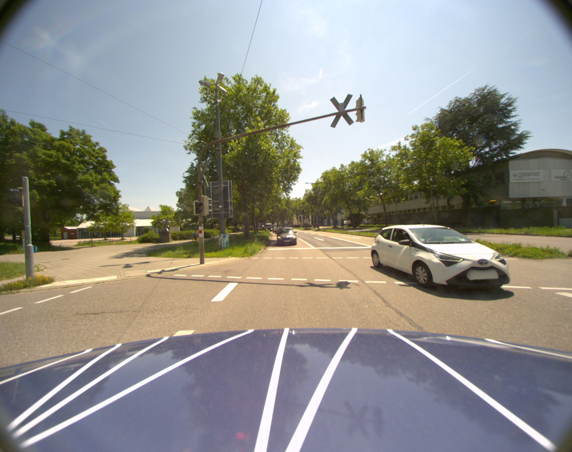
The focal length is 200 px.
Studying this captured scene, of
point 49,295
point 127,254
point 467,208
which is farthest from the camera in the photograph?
point 467,208

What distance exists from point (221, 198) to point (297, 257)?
6.65 meters

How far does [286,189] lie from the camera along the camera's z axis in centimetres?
2406

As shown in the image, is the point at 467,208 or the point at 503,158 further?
the point at 467,208

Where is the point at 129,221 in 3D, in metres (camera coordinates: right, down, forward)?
(-41.23, -1.77, 52.70)

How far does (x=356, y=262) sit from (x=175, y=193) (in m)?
43.8

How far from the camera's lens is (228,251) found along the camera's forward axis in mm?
12838

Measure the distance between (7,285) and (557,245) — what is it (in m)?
24.3

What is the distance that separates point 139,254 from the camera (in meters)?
16.0

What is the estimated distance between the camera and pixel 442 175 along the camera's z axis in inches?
886

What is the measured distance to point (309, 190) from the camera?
6202cm

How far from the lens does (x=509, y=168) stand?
25021mm

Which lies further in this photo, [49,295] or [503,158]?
[503,158]

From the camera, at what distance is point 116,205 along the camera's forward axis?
80.6 feet

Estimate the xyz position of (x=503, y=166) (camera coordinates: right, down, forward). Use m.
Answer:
(27.58, -7.78, 25.56)

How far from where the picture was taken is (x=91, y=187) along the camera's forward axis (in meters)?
19.9

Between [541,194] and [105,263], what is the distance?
44.3 m

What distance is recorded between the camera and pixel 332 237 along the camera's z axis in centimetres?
2430

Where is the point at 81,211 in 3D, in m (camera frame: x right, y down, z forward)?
(-22.73, -1.81, 22.22)

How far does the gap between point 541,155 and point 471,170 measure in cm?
899

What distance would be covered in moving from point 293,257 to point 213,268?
4.46 metres

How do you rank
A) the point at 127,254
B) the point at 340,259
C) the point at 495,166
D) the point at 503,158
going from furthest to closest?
1. the point at 495,166
2. the point at 503,158
3. the point at 127,254
4. the point at 340,259
